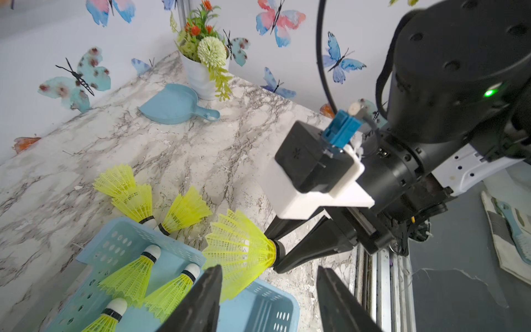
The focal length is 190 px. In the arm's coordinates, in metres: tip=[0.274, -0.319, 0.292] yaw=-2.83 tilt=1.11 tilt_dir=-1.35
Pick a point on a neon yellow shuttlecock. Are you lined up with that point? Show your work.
Neon yellow shuttlecock: at (113, 182)
Where the gripper would land if it went straight down: (237, 304)
Error right in the image ≈ -0.243 m
Error up in the image ≈ 0.166 m
Image right, in the arm's axes = (cos(yaw), sin(yaw)) = (cos(-2.83), sin(-2.83)) = (-0.952, -0.307)
Image up, in the arm's axes = (-sin(yaw), cos(yaw)) = (0.307, -0.952)
Move = error right · image right + error up · image up = -0.243 · (-0.952, -0.307) + 0.166 · (0.307, -0.952) = (0.282, -0.083) m
Goal = tip + move = (0.274, -0.319) + (0.282, -0.083) = (0.556, -0.402) m
Distance to move = √(0.282² + (-0.083)²) = 0.294 m
Lined up (within 0.02 m)? 0.294 ≥ 0.02, so no
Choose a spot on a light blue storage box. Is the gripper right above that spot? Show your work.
Light blue storage box: at (264, 309)
Where the gripper would land if it went straight down: (237, 304)
Error right in the image ≈ 0.046 m
Error up in the image ≈ -0.007 m
Image right, in the arm's axes = (cos(yaw), sin(yaw)) = (cos(-2.83), sin(-2.83)) = (-0.952, -0.307)
Image up, in the arm's axes = (-sin(yaw), cos(yaw)) = (0.307, -0.952)
Move = error right · image right + error up · image up = 0.046 · (-0.952, -0.307) + (-0.007) · (0.307, -0.952) = (-0.046, -0.007) m
Goal = tip + move = (0.274, -0.319) + (-0.046, -0.007) = (0.228, -0.326) m
Distance to move = √((-0.046)² + (-0.007)²) = 0.047 m
Lined up (within 0.02 m)? 0.047 ≥ 0.02, so no
